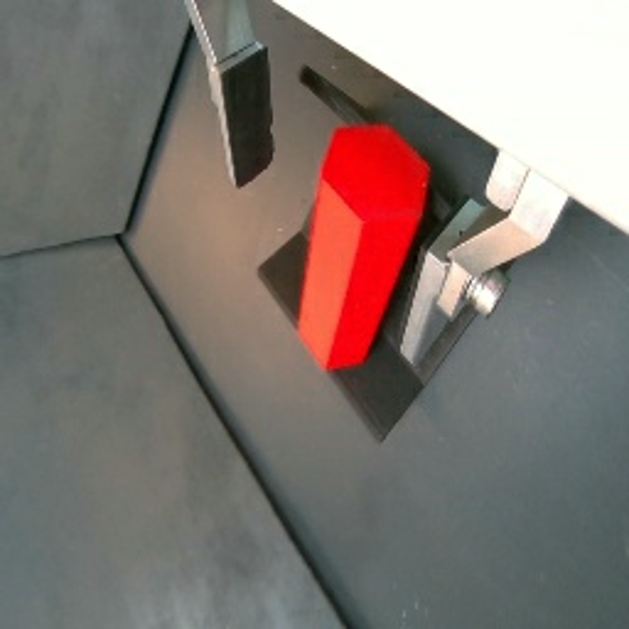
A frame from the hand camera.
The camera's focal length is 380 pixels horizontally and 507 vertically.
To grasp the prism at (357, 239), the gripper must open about 0.045 meters.
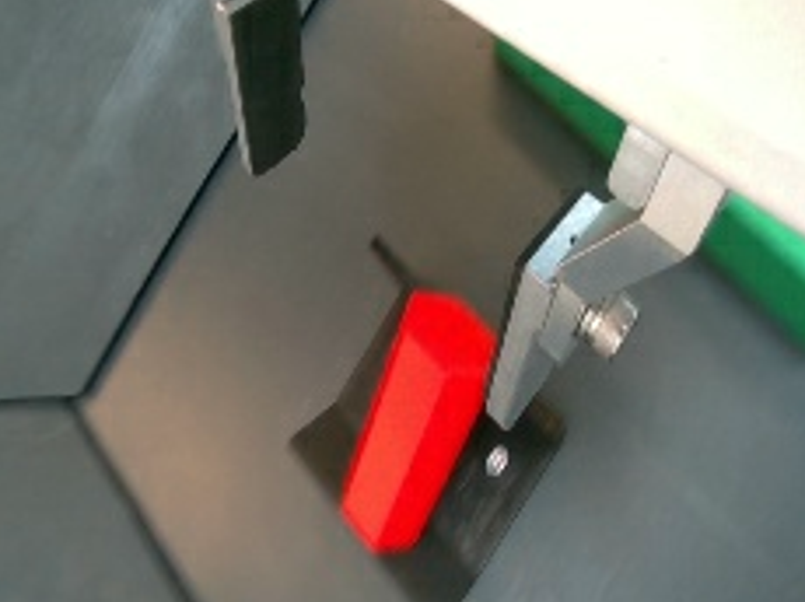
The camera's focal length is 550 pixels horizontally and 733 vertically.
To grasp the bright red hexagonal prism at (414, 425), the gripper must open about 0.049 meters.
